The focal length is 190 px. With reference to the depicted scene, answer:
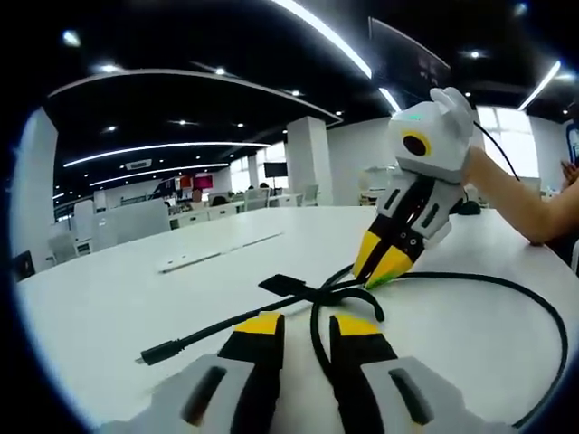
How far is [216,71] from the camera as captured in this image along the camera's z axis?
1.84m

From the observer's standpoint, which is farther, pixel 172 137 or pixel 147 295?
pixel 172 137

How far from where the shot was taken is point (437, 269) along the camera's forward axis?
0.583 feet

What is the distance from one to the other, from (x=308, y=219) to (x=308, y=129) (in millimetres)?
3987

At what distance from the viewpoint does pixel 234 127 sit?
166.55 inches

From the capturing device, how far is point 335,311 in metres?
0.15

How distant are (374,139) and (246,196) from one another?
11.723 feet

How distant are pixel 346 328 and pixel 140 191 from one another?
705.3 cm

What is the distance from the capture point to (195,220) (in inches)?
79.43

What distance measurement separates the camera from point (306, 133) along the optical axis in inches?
159.01

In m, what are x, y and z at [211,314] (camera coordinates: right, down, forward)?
(-0.087, 0.085, 0.150)

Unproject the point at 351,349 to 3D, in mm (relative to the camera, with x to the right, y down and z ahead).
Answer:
(21, 56, 70)

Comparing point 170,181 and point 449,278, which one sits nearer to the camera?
point 449,278

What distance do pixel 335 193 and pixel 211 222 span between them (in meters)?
4.55

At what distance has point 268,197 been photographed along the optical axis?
279.8 centimetres

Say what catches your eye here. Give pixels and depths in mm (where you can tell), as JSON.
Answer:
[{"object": "white table", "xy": [109, 298]}, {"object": "black cable", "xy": [227, 323]}, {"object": "pillar", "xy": [306, 158], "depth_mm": 4119}]

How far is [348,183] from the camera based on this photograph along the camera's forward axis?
4832 mm

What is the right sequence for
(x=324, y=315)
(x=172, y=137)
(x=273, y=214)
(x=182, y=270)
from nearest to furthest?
1. (x=324, y=315)
2. (x=182, y=270)
3. (x=273, y=214)
4. (x=172, y=137)
